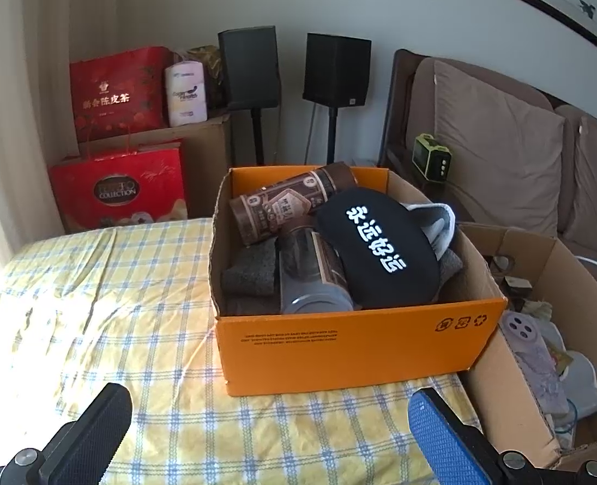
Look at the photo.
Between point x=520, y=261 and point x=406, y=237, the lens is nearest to point x=406, y=237.
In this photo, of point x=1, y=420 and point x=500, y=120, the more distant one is point x=500, y=120.
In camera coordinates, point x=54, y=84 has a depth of 57.1 centimeters.
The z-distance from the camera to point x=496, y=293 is 26.0 centimeters.
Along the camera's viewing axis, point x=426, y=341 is 24.5 centimeters out.
